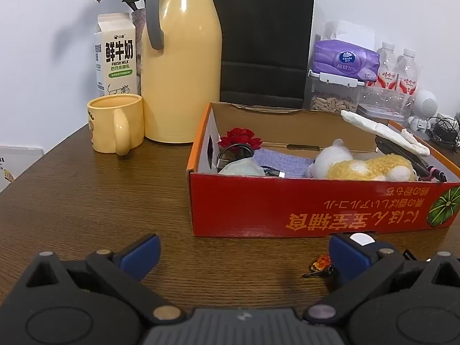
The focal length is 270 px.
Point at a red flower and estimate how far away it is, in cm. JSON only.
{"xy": [236, 136], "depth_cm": 38.6}
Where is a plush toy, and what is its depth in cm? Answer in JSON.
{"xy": [388, 168], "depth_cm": 23.5}
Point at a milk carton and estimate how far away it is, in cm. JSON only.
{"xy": [116, 51], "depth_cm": 43.1}
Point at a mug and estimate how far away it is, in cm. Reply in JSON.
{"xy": [114, 116], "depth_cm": 34.1}
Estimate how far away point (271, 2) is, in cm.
44.6
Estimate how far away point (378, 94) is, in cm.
57.9
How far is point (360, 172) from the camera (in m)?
0.245
